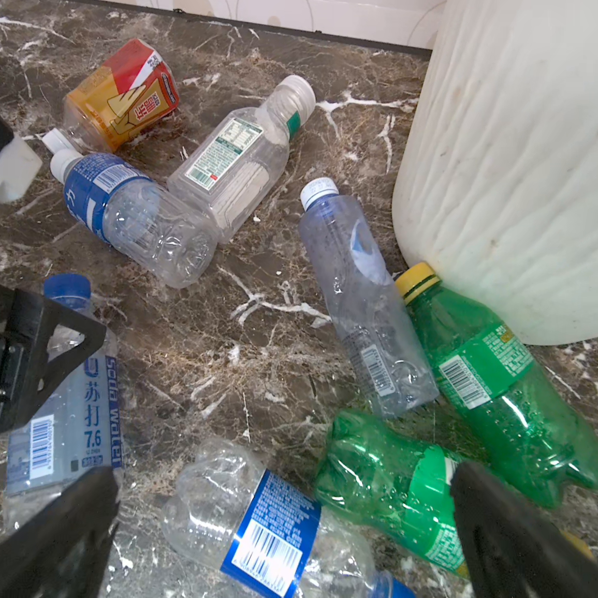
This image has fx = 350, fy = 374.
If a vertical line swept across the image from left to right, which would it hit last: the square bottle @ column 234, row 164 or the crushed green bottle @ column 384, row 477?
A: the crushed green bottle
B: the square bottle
A
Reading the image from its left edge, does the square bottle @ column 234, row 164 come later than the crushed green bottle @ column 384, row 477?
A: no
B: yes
A
